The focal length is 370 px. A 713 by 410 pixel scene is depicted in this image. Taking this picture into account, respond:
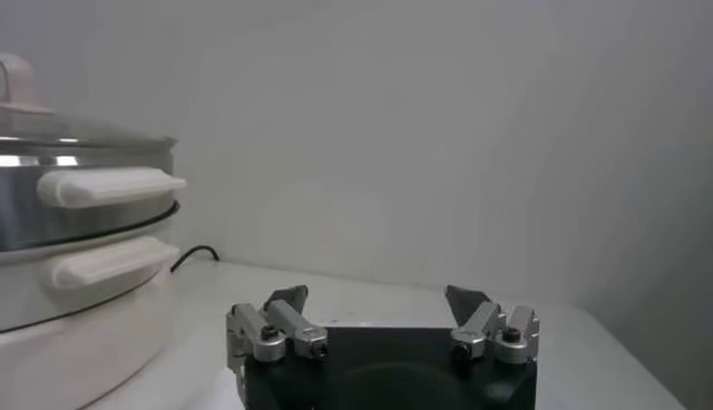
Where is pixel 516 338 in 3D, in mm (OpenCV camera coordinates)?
(64, 53, 151)

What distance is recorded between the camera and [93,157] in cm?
26.8

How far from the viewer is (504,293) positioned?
1.903ft

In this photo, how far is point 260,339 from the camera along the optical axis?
5.74 inches

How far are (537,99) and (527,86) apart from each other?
0.023m

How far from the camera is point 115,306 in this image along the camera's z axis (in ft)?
1.001

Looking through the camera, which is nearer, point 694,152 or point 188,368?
point 188,368

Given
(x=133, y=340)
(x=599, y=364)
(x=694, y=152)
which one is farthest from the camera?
(x=694, y=152)

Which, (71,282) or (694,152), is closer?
(71,282)

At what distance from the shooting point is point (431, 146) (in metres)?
0.551

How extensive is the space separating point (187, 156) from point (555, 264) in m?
0.622

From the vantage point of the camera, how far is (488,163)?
543 millimetres

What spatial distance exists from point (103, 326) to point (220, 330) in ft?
0.483

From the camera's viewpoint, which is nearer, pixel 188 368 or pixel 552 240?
pixel 188 368

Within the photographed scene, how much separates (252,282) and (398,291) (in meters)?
0.226

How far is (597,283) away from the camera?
55.6 cm

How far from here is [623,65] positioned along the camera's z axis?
488 millimetres

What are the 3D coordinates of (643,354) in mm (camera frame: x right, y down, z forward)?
(441, 227, 571)

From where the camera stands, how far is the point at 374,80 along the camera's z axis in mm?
549

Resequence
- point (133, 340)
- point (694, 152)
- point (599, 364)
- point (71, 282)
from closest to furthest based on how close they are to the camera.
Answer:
point (71, 282)
point (133, 340)
point (599, 364)
point (694, 152)

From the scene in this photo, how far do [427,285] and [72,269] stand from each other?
1.535 ft

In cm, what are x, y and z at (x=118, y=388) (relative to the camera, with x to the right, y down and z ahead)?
(-21.4, 15.8, 32.4)

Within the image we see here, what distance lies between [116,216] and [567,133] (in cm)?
54.6
